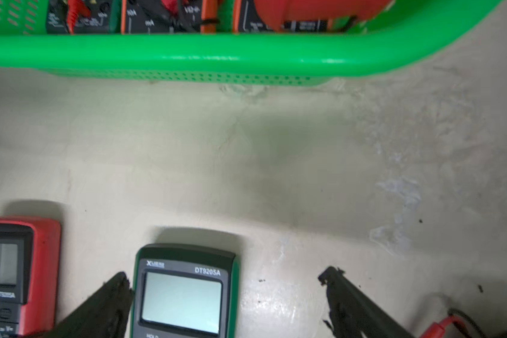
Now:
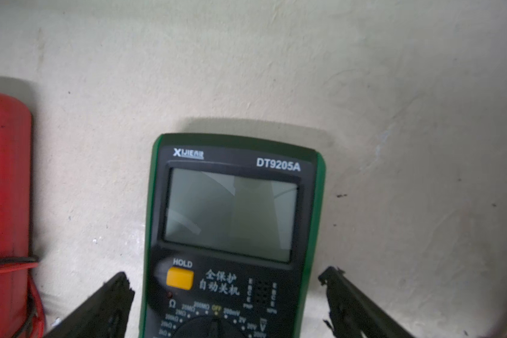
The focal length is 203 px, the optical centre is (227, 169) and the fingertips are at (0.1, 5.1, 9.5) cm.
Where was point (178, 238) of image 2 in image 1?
[150, 319]
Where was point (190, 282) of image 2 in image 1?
out of view
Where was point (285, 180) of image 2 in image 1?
[213, 280]
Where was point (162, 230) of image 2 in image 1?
[140, 314]
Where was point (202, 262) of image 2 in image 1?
[164, 336]
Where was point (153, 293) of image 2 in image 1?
out of view
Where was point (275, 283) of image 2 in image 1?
out of view
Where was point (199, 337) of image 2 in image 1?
out of view
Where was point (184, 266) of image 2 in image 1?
out of view
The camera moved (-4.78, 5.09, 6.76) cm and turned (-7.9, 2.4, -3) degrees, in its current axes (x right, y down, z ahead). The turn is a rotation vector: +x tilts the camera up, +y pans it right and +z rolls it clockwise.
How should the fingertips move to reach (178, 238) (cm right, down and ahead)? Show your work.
Match in image 1: (150, 319)
Lens distortion: small, but non-square pixels can throw off triangulation
Estimated depth ≈ 10.3 cm
Right of the camera ≈ -2.5 cm
Down from the camera ≈ 3.3 cm
From the fingertips = (right, down, depth) − fingertips = (-2.5, 3.3, 10.3) − (0.1, 5.1, 9.5) = (-2.6, -1.8, 0.8) cm
Between the fingers? maybe
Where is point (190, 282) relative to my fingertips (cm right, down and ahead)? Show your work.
Match in image 1: out of view, so can't triangulate
Estimated depth ≈ 9.9 cm
Right of the camera ≈ -1.8 cm
Down from the camera ≈ 5.1 cm
From the fingertips = (right, down, depth) − fingertips = (-1.8, 5.1, 9.9) − (0.1, 5.1, 9.5) = (-1.9, 0.0, 0.4) cm
Between the fingers? yes
